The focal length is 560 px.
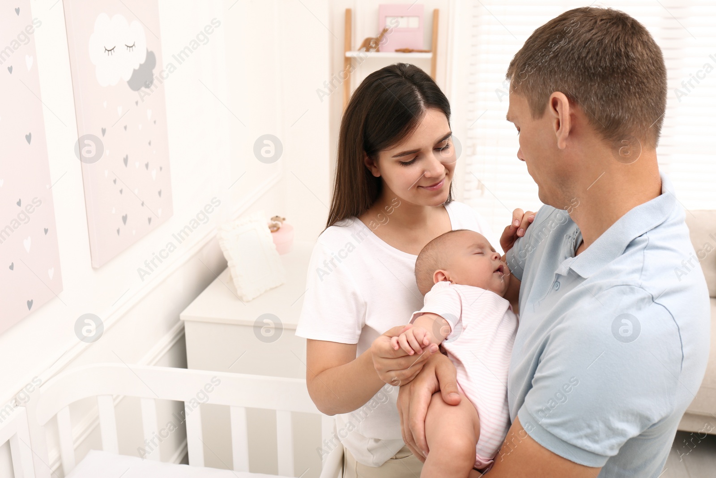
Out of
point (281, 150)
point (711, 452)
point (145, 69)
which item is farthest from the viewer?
point (281, 150)

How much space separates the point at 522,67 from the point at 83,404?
1.52 metres

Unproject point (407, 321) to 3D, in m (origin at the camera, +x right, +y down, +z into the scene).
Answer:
(0.11, 0.19, 1.30)

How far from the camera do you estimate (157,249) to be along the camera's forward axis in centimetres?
205

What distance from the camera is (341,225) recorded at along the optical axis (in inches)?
52.4

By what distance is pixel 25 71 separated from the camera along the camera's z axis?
1.31 metres

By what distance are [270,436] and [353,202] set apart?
117cm

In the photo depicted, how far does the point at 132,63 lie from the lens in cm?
179

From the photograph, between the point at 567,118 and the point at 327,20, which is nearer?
the point at 567,118

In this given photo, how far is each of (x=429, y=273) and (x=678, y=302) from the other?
60 centimetres

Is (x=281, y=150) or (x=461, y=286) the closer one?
(x=461, y=286)

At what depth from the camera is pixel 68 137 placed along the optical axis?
1.51 meters

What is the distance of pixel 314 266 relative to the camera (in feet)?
4.17

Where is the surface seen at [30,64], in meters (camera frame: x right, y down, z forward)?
(-0.77, -0.41, 1.33)

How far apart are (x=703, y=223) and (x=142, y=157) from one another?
269 cm

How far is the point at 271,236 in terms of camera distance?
243cm

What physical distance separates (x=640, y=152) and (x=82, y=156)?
140 centimetres

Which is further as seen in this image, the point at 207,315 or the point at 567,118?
the point at 207,315

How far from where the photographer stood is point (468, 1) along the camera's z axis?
3.39m

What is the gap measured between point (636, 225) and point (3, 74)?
1.31 meters

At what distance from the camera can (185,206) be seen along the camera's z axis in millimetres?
2256

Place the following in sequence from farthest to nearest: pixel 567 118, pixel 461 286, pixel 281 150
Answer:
pixel 281 150 → pixel 461 286 → pixel 567 118

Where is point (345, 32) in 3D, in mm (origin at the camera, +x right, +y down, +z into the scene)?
(-76, -1271, 3469)
